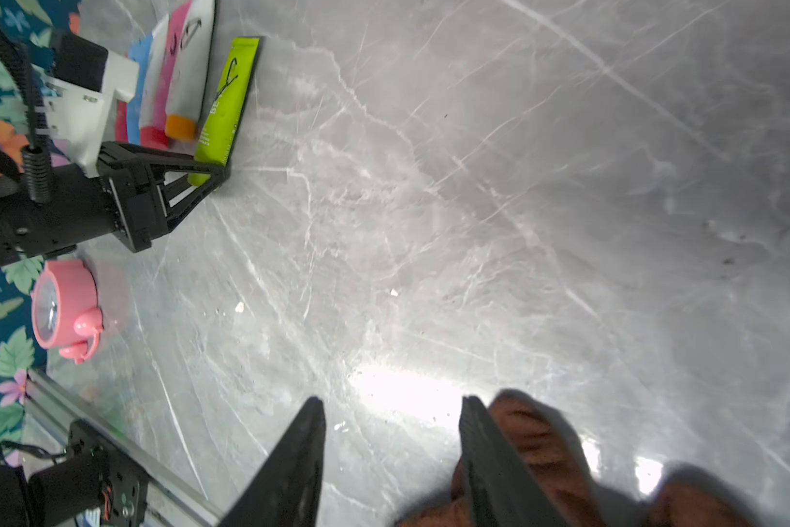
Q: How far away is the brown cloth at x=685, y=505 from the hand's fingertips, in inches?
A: 6.9 in
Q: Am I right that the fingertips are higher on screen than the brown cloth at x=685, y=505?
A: yes
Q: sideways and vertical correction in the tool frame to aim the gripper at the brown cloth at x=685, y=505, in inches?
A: right: 5.8 in, then down: 3.7 in
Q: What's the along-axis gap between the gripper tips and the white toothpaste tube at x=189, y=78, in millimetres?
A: 330 mm
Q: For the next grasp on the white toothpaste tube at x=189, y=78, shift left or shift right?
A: left
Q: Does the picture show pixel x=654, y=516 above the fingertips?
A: no
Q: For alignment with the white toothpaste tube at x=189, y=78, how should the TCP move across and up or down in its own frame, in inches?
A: left: 8.5 in, then up: 2.7 in
